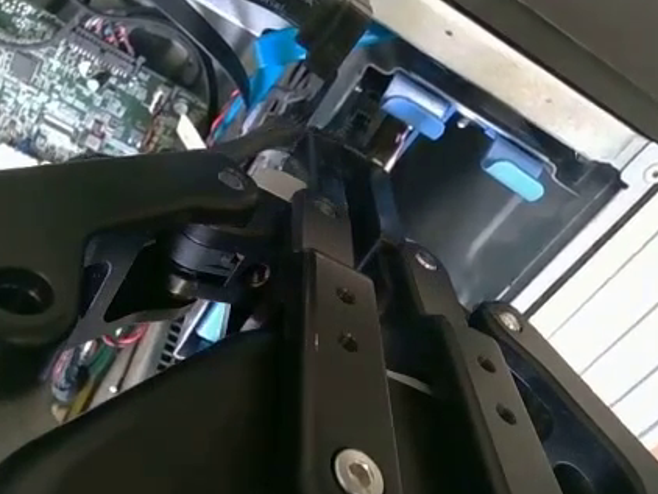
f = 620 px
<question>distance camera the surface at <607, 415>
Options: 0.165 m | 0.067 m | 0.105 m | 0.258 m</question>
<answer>0.105 m</answer>
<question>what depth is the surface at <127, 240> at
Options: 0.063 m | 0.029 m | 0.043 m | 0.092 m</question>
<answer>0.092 m</answer>
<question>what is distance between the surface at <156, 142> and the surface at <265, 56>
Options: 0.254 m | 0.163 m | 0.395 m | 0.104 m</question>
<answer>0.163 m</answer>
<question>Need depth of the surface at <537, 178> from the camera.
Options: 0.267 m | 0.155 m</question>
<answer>0.155 m</answer>
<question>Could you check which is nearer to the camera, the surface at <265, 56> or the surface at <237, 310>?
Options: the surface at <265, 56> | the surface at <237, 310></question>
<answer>the surface at <237, 310></answer>
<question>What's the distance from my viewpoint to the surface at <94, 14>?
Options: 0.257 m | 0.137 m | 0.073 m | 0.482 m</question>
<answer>0.257 m</answer>
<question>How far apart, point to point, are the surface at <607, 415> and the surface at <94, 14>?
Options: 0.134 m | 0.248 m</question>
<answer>0.248 m</answer>
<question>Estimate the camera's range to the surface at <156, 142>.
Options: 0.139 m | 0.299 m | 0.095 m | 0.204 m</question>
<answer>0.299 m</answer>
